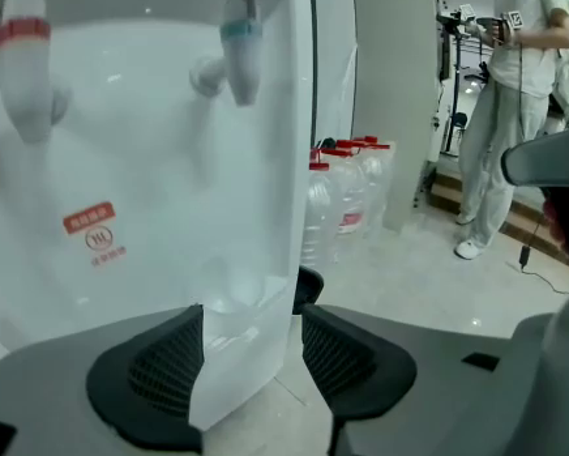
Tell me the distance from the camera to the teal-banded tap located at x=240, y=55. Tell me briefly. Around 3.2 inches.
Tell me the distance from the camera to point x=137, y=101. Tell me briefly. Around 3.5 inches.
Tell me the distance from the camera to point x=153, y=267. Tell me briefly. Around 5.6 inches.
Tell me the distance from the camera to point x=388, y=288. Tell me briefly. Around 30.9 inches.
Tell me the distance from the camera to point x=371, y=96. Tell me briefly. Around 34.8 inches.
